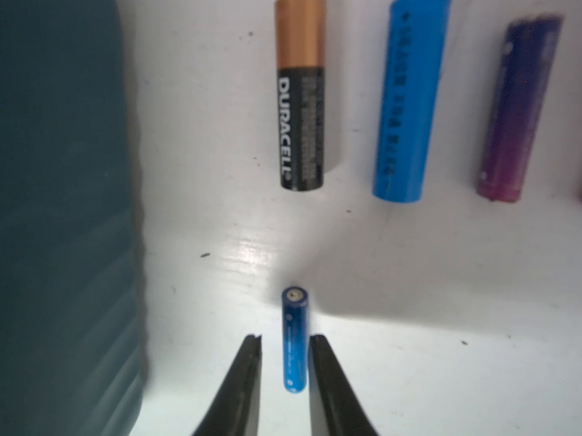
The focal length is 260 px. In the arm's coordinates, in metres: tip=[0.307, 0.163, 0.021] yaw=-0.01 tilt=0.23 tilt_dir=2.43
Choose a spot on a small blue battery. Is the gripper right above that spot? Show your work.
Small blue battery: pixel (294, 341)
Going straight down, the gripper lands at: (279, 350)
Gap right in the image ≈ 0.005 m
Gap up in the image ≈ 0.005 m
Image right, in the arm's axes = (cos(yaw), sin(yaw)) = (cos(-0.01), sin(-0.01)) = (1.000, -0.010)
Image up, in the arm's axes = (-sin(yaw), cos(yaw)) = (0.010, 1.000)
Move = gap right × image right + gap up × image up = 0.005 × (1.000, -0.010) + 0.005 × (0.010, 1.000) = (0.005, 0.005) m
Goal = tip + move = (0.307, 0.163) + (0.005, 0.005) = (0.312, 0.168) m
Distance to move = √(0.005² + 0.005²) = 0.007 m
Lined up (within 0.02 m)? 0.007 < 0.02, so yes
